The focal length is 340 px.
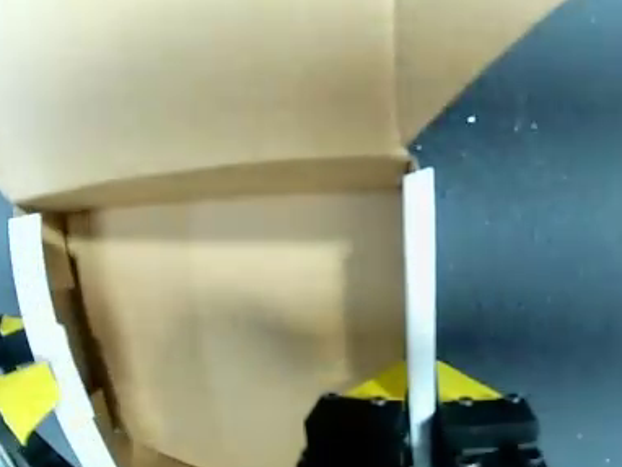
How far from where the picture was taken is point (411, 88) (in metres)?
0.097

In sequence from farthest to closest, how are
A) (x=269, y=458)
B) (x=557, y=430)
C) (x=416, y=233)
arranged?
(x=269, y=458) → (x=557, y=430) → (x=416, y=233)

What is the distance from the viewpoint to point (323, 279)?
0.362 feet

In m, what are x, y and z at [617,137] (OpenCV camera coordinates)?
(0.097, -0.033, 0.075)

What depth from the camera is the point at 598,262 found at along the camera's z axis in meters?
0.081

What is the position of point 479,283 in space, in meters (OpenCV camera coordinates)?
(0.051, 0.016, 0.096)

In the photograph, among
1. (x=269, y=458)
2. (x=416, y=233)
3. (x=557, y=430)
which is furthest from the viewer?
(x=269, y=458)

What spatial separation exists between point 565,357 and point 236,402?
0.420 feet

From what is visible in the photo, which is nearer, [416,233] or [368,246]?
[416,233]

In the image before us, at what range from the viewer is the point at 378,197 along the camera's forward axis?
0.103m

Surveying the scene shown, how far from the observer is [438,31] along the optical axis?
9.2 cm

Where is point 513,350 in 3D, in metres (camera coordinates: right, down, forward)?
(0.064, 0.040, 0.093)

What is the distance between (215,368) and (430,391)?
92 mm

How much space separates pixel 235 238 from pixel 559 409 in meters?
0.134

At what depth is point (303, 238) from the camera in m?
0.111

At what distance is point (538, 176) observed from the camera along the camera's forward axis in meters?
0.086

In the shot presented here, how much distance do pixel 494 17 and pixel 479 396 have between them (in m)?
0.118

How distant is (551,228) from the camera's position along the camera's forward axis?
86mm

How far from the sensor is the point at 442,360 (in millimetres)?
101

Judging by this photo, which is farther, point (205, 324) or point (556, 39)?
point (205, 324)

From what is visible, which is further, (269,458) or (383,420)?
(269,458)

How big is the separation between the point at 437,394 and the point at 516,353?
0.141ft

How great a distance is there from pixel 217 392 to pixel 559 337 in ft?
0.441
